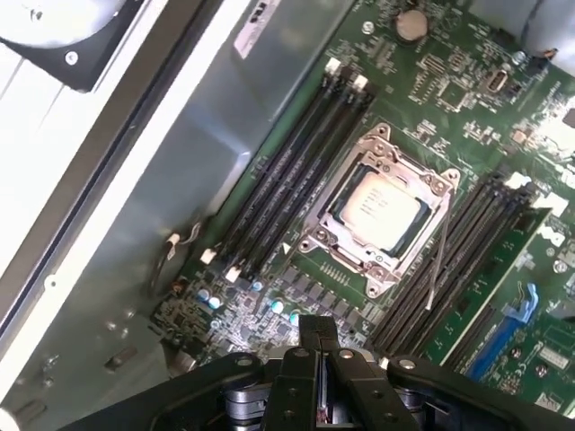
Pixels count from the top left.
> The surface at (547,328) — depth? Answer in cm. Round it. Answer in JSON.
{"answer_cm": 21}
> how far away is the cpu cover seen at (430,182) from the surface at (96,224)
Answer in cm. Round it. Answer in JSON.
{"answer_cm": 20}
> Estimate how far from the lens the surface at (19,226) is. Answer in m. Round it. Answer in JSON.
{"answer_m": 0.28}
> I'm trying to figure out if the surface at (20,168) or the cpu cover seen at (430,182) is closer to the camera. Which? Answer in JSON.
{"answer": "cpu cover seen at (430,182)"}
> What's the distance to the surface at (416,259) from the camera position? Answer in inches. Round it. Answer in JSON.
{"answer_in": 9}
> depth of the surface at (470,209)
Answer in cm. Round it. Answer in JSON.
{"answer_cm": 23}
